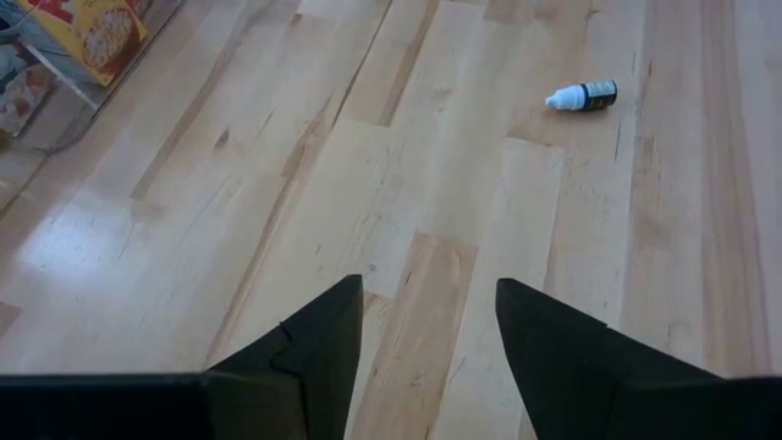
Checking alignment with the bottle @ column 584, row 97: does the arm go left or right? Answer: right
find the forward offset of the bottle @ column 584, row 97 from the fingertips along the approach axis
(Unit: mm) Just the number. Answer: 203
